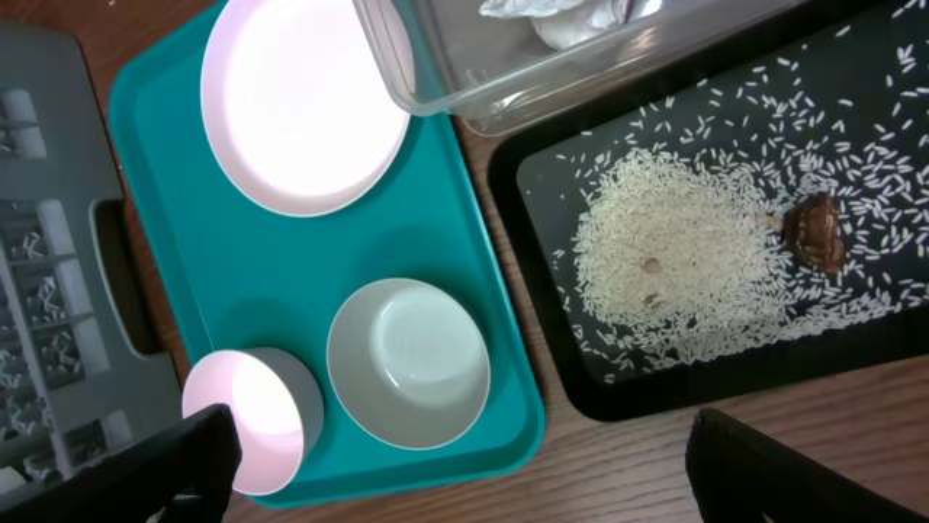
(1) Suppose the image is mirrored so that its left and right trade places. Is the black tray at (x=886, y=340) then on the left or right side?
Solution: left
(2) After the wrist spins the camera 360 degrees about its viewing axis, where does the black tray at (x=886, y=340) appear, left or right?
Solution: right
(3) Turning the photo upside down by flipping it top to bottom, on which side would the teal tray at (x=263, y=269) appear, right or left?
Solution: left
